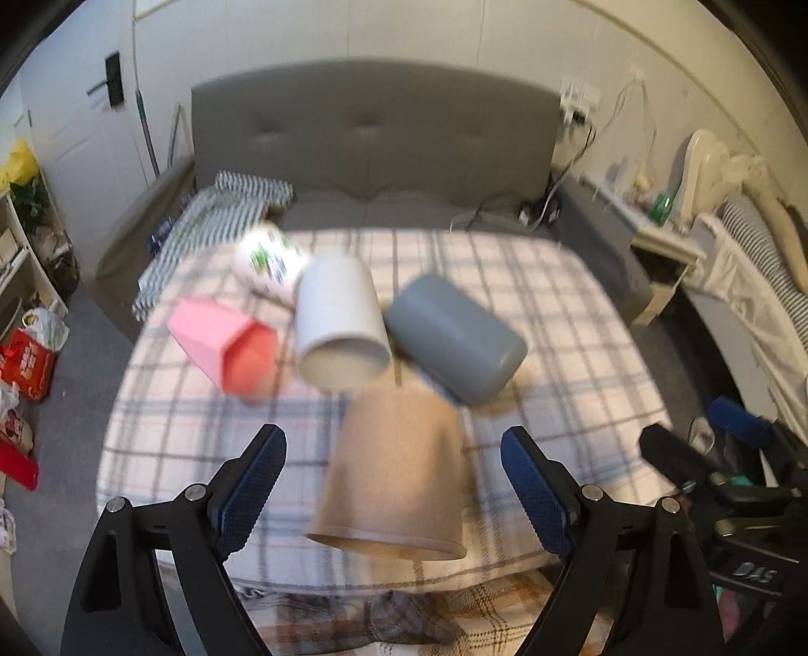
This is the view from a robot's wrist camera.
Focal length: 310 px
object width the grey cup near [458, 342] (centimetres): 6.5
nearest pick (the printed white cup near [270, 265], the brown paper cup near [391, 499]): brown paper cup
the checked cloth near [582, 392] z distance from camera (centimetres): 26.2
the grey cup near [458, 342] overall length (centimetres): 10.3
